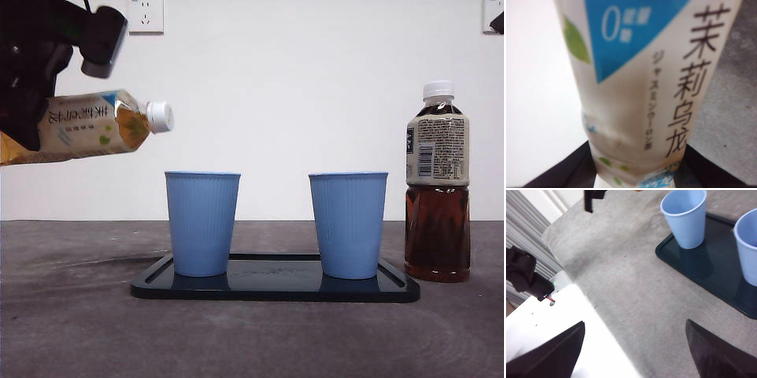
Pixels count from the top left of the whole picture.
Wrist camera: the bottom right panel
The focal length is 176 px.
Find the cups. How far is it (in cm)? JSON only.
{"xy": [684, 215], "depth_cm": 30.9}
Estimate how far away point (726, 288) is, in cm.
31.5
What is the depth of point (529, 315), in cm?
50.8
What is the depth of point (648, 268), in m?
0.418
